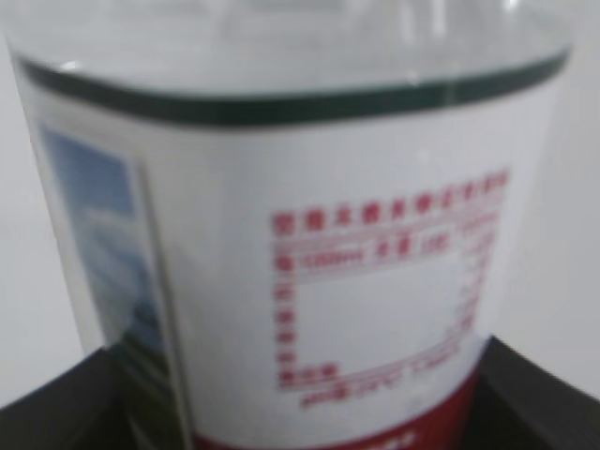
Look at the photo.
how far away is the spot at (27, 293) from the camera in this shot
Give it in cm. Estimated at 39.6 cm.
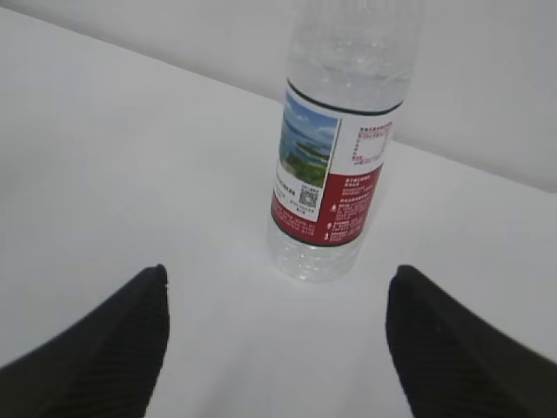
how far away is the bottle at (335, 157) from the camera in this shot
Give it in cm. Estimated at 22.2 cm.
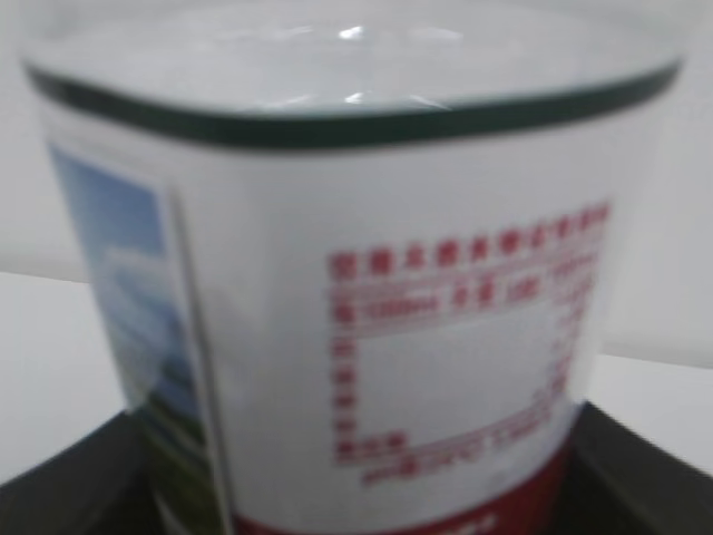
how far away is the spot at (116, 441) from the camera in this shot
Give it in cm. Estimated at 7.6 cm.
